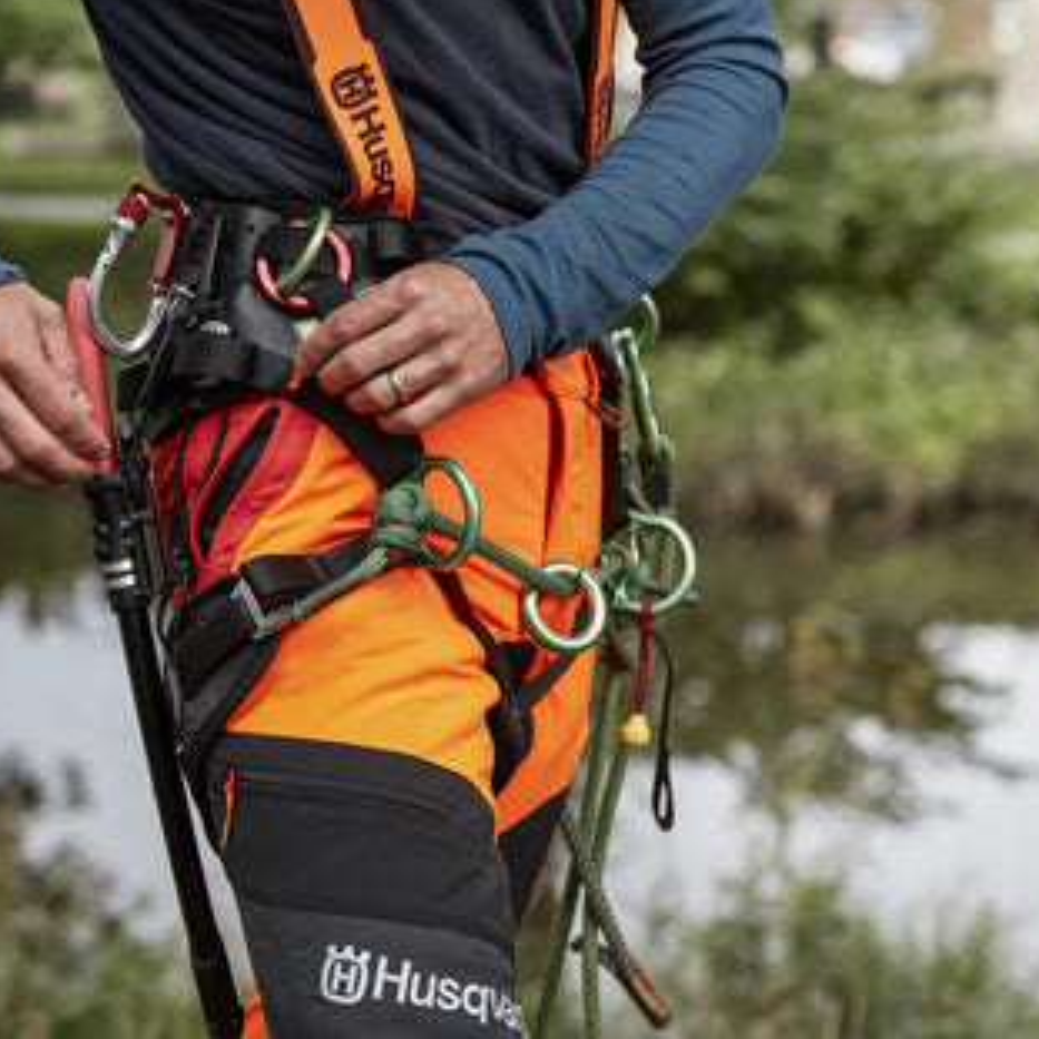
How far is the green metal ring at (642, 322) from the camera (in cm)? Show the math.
Edge pixels: (646, 293), (646, 350)
Real size: about 6.1 cm
Apparent size = 350 - 293 = 57 px
Focal length: about 1950 px
Distance from the camera = focal length * real size / apparent size = 1950 * 6.1 / 57 = 208.7 cm
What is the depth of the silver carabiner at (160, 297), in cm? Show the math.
Edge pixels: (170, 196), (107, 356)
Real size: about 15.9 cm
Apparent size = sqrt((170 - 107)^2 + (356 - 196)^2) = 172 px
Distance from the camera = focal length * real size / apparent size = 1950 * 15.9 / 172 = 180.3 cm
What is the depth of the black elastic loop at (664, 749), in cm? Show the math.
Edge pixels: (663, 636), (663, 831)
Real size: about 21.2 cm
Apparent size = 831 - 636 = 195 px
Distance from the camera = focal length * real size / apparent size = 1950 * 21.2 / 195 = 212.0 cm
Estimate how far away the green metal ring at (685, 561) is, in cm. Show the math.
Edge pixels: (641, 512), (664, 614)
Real size: about 10.2 cm
Apparent size = sqrt((664 - 641)^2 + (614 - 512)^2) = 105 px
Distance from the camera = focal length * real size / apparent size = 1950 * 10.2 / 105 = 189.4 cm
